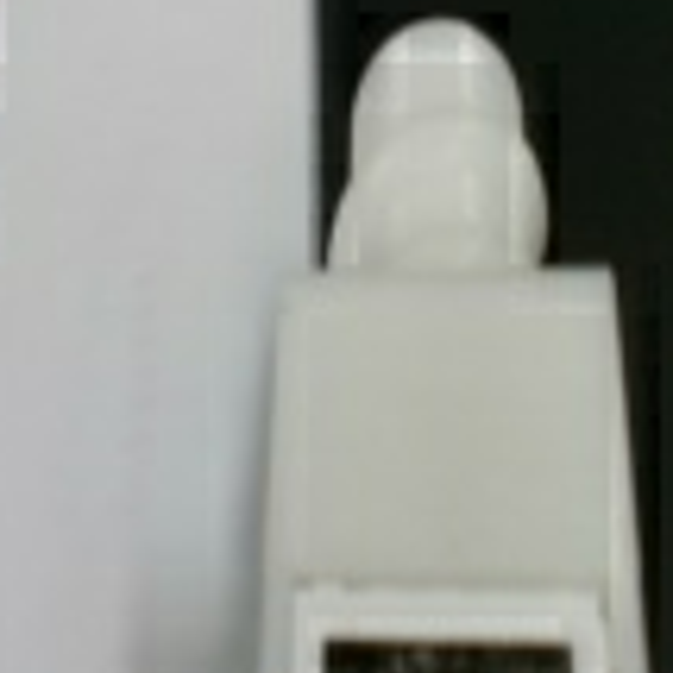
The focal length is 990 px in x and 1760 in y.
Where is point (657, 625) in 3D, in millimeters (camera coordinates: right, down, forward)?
(38, 19, 116)

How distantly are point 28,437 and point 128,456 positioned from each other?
0.044 feet

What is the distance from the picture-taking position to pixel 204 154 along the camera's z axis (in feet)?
0.478

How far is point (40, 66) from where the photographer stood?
0.505ft

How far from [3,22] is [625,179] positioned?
0.312ft

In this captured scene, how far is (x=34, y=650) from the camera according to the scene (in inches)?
4.66

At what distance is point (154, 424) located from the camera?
12.9cm

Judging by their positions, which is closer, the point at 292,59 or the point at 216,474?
the point at 216,474

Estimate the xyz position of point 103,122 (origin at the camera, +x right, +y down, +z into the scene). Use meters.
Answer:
(-0.034, -0.018, 0.149)

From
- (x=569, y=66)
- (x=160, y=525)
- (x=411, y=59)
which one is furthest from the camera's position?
(x=569, y=66)

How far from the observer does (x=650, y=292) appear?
134 mm

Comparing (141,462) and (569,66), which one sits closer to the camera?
(141,462)

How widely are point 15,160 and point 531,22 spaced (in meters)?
0.078

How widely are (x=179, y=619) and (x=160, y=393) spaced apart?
0.020 meters

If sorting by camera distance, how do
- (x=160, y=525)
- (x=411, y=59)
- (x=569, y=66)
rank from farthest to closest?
(x=569, y=66) > (x=160, y=525) > (x=411, y=59)

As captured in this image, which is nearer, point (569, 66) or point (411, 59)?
point (411, 59)

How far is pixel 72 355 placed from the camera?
13.4 centimetres

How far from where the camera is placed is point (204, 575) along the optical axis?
0.121m

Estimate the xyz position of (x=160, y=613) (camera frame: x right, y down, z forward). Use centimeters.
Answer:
(-2.1, 1.9, 11.9)

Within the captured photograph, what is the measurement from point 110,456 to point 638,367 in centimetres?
6.9

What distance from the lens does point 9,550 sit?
4.86 inches

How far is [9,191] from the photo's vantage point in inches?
5.71
